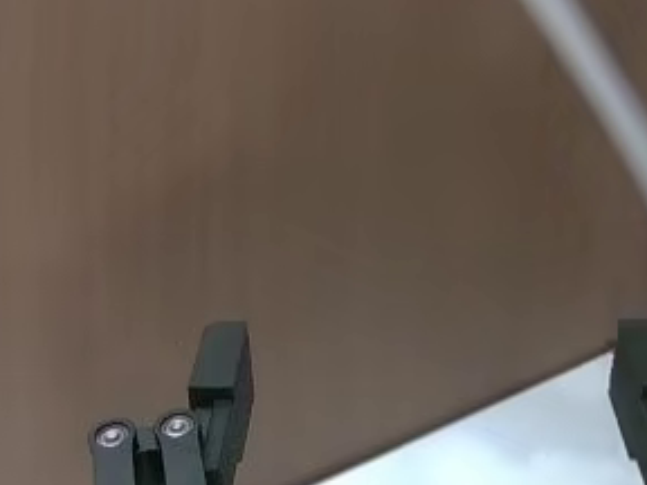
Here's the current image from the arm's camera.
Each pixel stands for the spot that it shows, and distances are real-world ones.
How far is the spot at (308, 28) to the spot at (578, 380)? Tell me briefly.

It's about 0.41 m.

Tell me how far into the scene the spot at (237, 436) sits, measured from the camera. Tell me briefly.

It's roughly 0.17 m from the lens.

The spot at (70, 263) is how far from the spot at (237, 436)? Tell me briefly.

That's roughly 0.27 m.

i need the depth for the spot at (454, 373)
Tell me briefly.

Maybe 0.65 m.

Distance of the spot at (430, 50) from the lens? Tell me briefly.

About 0.53 m from the camera.

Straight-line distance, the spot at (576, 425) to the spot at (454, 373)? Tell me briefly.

~0.10 m

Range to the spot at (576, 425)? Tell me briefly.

Roughly 0.66 m.

